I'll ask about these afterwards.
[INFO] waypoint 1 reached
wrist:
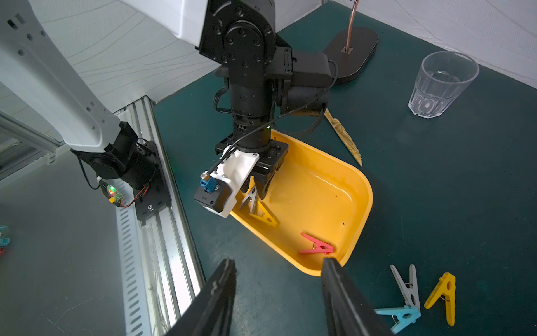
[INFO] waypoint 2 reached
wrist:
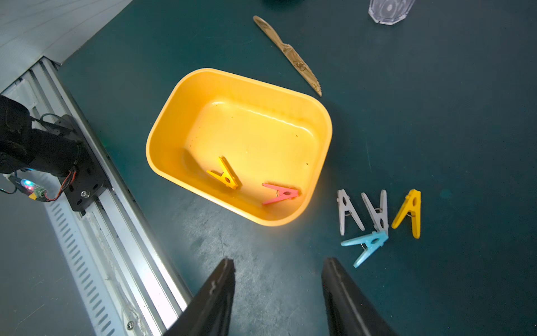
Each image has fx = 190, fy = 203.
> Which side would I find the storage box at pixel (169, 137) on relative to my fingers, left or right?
Left.
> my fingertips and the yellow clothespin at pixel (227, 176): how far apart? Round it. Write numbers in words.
Nine inches.
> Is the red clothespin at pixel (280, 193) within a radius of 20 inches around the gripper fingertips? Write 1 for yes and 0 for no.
1
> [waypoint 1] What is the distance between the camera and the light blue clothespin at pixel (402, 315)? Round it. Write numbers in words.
Ten inches.
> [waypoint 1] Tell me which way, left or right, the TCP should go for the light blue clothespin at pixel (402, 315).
Right.
